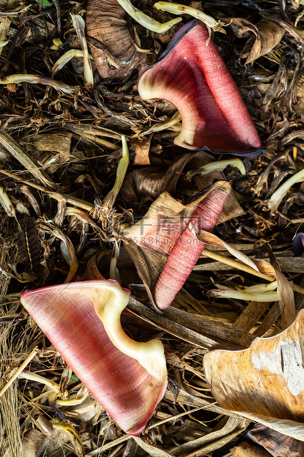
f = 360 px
What's the actual width across the brown papery leaf at (258,37) (centimetres)?
Measured across, the brown papery leaf at (258,37) comes to 3.4cm.
Need depth of the brown papery leaf at (258,37) from the camera. Use centimetres.
The brown papery leaf at (258,37) has a depth from the camera of 30.7cm.
